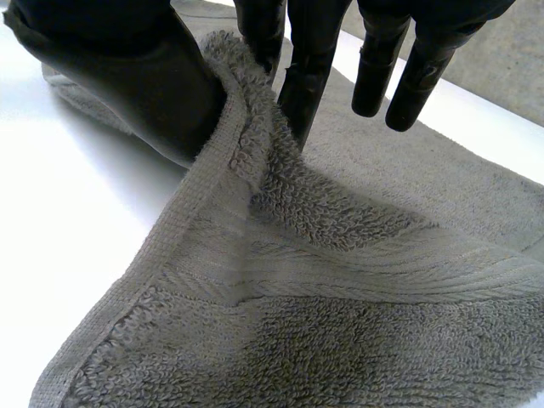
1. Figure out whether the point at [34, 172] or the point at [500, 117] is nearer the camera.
The point at [34, 172].
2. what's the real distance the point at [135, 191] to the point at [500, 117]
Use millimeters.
552 mm.
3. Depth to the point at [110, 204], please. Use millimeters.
312 mm.
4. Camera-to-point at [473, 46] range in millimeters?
569 mm.
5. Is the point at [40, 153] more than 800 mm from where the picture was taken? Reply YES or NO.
NO.
